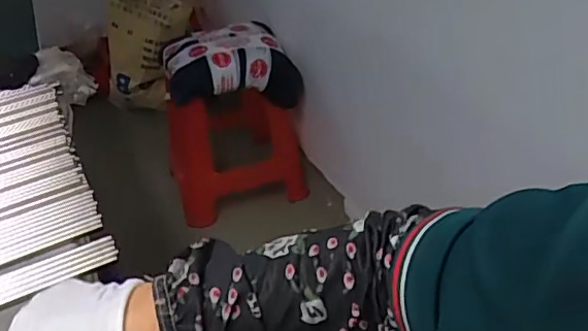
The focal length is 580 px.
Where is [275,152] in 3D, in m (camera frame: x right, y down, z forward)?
(-0.055, -0.039, 1.635)

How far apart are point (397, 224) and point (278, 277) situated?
81 millimetres

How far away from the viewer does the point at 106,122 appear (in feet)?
5.80

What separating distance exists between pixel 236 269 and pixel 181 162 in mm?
1297

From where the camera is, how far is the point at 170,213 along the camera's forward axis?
1.62 m

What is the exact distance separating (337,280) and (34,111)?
499 mm

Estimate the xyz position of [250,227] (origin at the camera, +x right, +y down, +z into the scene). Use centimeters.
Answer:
(-13.4, 18.2, 171.6)

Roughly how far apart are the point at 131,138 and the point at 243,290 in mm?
1490

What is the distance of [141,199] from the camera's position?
157.9cm

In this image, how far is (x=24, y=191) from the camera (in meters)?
0.59

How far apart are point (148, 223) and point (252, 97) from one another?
451 millimetres

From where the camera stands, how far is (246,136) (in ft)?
5.24

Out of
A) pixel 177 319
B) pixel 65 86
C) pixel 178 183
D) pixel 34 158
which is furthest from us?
pixel 178 183

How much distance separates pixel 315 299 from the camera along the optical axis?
363 mm

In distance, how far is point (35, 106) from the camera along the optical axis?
697 millimetres

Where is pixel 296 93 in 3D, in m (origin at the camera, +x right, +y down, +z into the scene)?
(0.004, -0.199, 1.581)

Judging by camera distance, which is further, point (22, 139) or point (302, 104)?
point (302, 104)

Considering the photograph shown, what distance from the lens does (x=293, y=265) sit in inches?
14.46

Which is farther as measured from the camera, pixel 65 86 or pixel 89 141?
pixel 89 141

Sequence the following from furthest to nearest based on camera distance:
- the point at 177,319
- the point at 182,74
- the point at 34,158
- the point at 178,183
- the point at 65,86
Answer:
1. the point at 178,183
2. the point at 182,74
3. the point at 65,86
4. the point at 34,158
5. the point at 177,319

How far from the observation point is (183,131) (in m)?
1.56

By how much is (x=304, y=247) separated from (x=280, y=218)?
4.521ft
